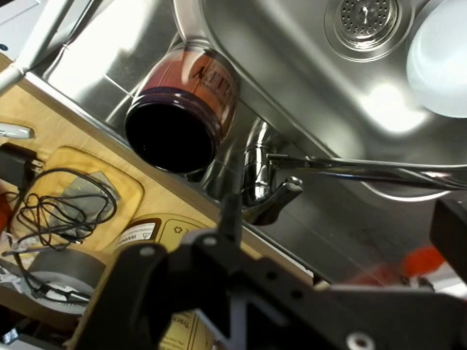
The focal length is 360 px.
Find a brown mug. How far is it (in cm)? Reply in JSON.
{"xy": [181, 112], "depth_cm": 30.9}
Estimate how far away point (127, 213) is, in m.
0.497
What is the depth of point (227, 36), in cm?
39.6
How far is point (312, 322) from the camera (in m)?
0.073
